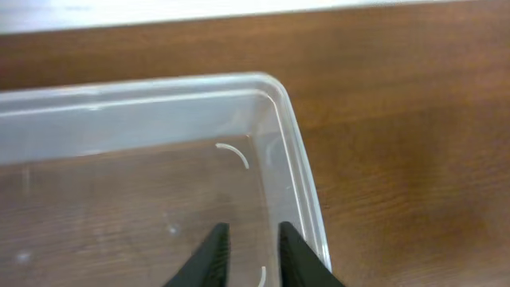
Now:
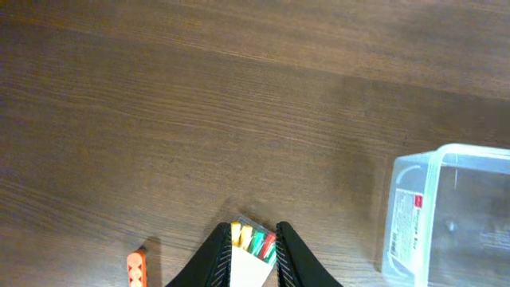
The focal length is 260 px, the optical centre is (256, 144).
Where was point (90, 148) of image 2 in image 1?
out of view
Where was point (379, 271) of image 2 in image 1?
out of view
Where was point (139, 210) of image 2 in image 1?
out of view
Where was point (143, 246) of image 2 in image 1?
out of view
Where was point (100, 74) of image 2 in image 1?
out of view
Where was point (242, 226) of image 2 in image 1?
out of view
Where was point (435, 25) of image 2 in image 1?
[264, 57]
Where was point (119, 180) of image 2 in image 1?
out of view
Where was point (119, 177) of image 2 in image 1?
out of view
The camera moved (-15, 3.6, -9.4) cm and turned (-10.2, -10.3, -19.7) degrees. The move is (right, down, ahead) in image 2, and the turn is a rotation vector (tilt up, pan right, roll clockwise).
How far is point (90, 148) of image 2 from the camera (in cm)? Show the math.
Same point in image 1: out of view, so can't triangulate
Depth ~ 34.9 cm
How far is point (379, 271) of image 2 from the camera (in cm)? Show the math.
Same point in image 1: out of view, so can't triangulate
Depth ~ 33.6 cm
